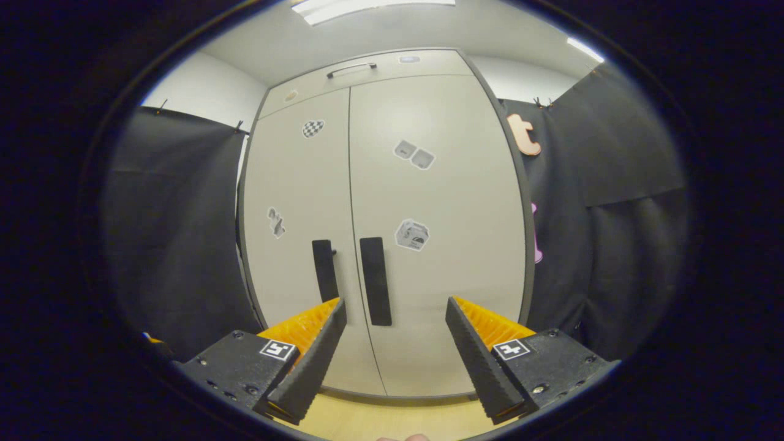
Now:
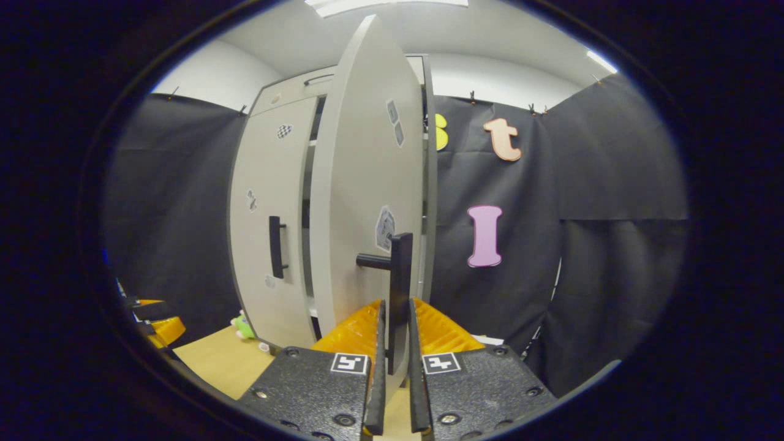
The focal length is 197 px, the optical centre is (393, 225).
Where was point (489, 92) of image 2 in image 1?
[494, 88]
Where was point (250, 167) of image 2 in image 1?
[269, 177]
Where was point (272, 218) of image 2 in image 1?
[317, 243]
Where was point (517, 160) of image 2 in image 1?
[538, 154]
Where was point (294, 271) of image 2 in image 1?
[356, 307]
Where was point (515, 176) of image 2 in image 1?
[540, 169]
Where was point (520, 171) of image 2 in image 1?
[543, 164]
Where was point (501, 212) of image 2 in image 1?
[535, 207]
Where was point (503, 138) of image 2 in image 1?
[522, 134]
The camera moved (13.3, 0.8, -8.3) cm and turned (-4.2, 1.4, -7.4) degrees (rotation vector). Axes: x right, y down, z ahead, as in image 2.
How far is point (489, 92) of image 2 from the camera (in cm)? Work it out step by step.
Same point in image 1: (494, 88)
Lens distortion: too large to triangulate
Estimated depth: about 83.0 cm
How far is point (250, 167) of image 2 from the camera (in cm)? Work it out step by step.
Same point in image 1: (269, 177)
Lens distortion: too large to triangulate
Estimated depth: about 39.0 cm
